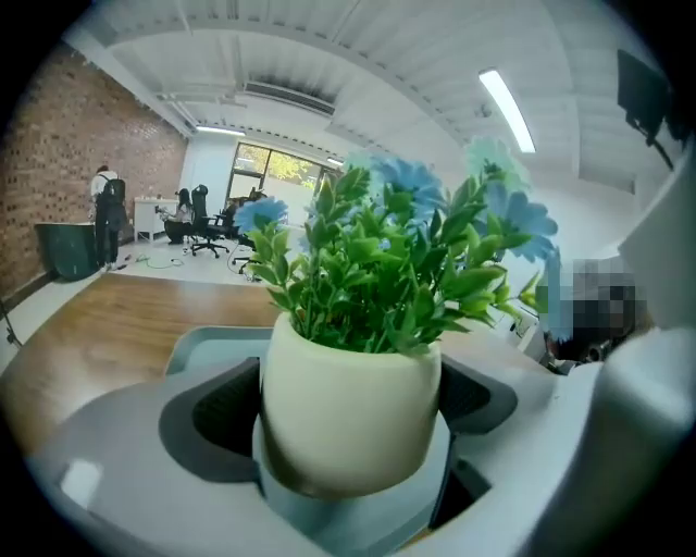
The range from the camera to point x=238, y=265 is 2.2 m.
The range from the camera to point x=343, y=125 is 2.7 m.
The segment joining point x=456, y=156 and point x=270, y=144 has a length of 4.7 m.
